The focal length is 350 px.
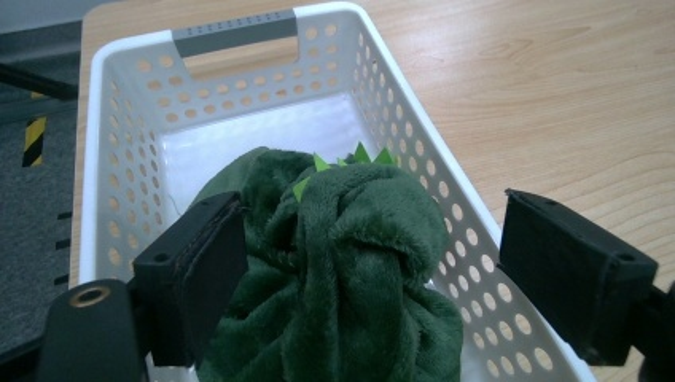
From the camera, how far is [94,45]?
0.321m

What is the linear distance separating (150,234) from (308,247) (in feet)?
0.376

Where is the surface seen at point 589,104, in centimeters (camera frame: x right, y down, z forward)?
(21.7, -7.5, 29.5)

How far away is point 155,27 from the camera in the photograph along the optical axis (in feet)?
1.104

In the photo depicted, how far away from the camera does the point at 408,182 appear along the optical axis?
5.93 inches

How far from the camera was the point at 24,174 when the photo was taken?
948 mm

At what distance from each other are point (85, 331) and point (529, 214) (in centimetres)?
9.4

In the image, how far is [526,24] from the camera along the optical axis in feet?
1.146

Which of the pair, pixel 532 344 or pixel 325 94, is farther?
pixel 325 94

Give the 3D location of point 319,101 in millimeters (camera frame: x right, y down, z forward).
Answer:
(-15, -74, 284)

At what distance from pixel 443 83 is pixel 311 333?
25.4 cm

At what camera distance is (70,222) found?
87.8cm

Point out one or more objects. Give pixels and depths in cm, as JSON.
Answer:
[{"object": "grey handle strip", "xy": [241, 32], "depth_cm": 22.4}]

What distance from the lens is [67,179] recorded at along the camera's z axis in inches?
37.10

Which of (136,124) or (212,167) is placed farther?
(212,167)

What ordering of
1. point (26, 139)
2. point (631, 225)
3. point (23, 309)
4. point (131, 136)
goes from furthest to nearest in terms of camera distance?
point (26, 139) → point (23, 309) → point (631, 225) → point (131, 136)

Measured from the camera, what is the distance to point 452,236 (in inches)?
7.06

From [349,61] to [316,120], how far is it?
0.051 metres
